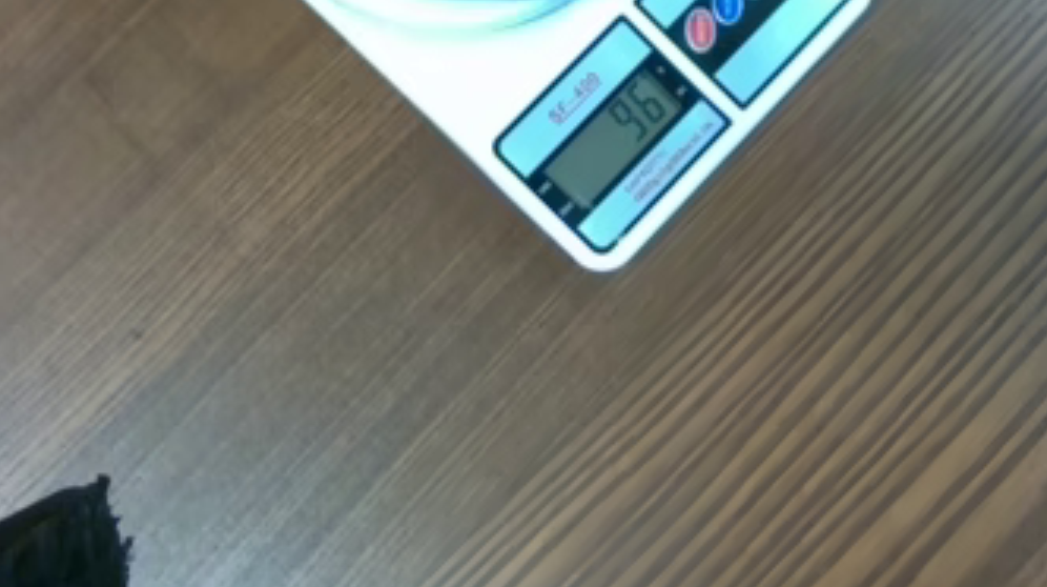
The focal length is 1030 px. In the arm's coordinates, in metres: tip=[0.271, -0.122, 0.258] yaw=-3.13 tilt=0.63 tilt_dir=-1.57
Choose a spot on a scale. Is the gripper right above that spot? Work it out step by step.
Scale: pixel (600, 89)
Spot straight below the gripper: (611, 419)
Offset right in the picture ≈ -0.005 m
Offset up in the picture ≈ 0.114 m
Picture right, in the arm's axes = (cos(yaw), sin(yaw)) = (cos(-3.13), sin(-3.13)) = (-1.000, -0.012)
Picture up, in the arm's axes = (-sin(yaw), cos(yaw)) = (0.012, -1.000)
Move = offset right × picture right + offset up × picture up = -0.005 × (-1.000, -0.012) + 0.114 × (0.012, -1.000) = (0.006, -0.114) m
Target = tip + move = (0.271, -0.122) + (0.006, -0.114) = (0.277, -0.236) m
Distance to move = √(0.006² + (-0.114)²) = 0.114 m
Lined up (within 0.02 m)? 0.114 ≥ 0.02, so no
